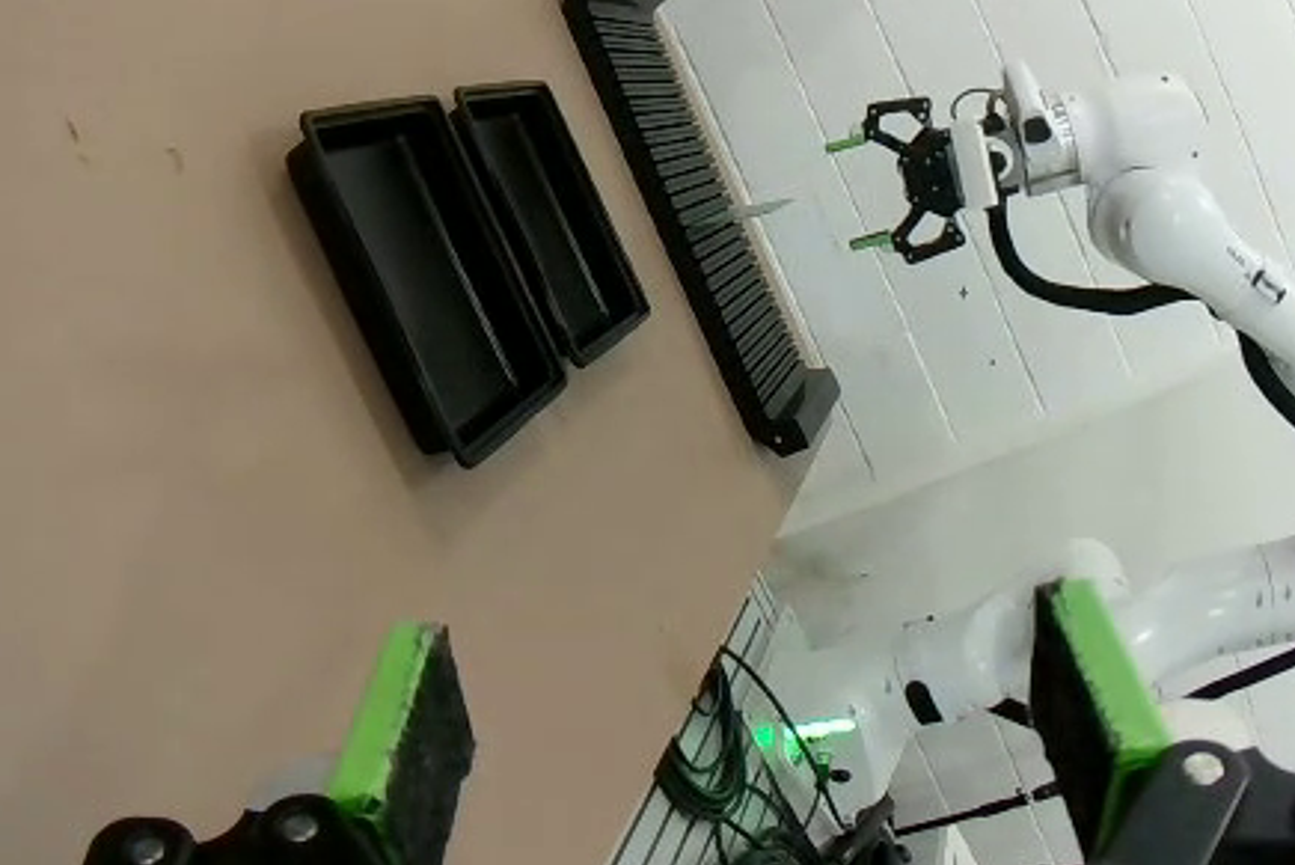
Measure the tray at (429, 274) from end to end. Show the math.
True span ~ 18.9 cm
Opposite edges: (350, 109), (506, 439)
Span in pixels = sqrt((506 - 350)**2 + (439 - 109)**2) = 365 px
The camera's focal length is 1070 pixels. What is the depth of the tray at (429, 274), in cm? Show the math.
Distance = focal length * true span / span in pixels = 1070 * 18.9 / 365 = 55.4 cm
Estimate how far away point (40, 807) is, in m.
0.246
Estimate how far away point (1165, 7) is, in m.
1.884
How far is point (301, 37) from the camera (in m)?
0.536
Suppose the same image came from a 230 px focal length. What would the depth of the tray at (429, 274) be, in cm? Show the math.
Distance = focal length * true span / span in pixels = 230 * 18.9 / 365 = 11.9 cm
